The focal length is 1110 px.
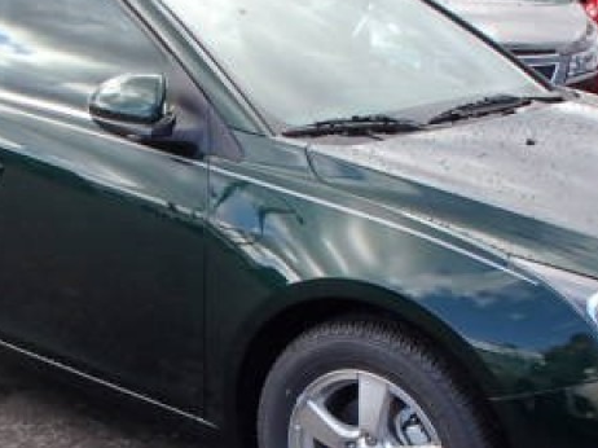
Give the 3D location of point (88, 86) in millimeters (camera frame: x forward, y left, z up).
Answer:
(3435, 645, 420)

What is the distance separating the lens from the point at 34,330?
3.55 m

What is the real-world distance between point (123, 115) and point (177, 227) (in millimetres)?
340

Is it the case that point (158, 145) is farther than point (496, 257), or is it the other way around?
point (158, 145)

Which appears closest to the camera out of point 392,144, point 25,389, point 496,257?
point 496,257

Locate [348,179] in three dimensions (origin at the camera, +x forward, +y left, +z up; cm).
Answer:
(291, -13, 11)

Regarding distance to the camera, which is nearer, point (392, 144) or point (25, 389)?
point (392, 144)

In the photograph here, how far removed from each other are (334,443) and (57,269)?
3.56 feet

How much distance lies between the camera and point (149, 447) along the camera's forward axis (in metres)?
3.69

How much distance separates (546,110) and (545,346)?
149 cm

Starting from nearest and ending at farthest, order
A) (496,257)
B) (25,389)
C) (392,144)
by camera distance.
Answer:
(496,257), (392,144), (25,389)

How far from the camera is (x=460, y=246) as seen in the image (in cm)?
266

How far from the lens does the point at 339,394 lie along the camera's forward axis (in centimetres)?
293

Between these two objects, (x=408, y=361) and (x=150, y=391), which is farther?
(x=150, y=391)

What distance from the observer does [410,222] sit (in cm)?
275

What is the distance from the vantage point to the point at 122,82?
3.11 metres

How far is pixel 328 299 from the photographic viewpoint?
2.83m

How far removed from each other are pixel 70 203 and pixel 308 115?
76 centimetres

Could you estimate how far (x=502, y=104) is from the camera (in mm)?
3787

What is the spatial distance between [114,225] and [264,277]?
0.58 m

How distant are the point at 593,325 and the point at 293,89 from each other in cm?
125

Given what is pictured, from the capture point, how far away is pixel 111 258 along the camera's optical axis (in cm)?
326

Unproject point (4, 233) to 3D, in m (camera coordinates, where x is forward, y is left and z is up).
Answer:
(3.55, 0.94, -0.03)
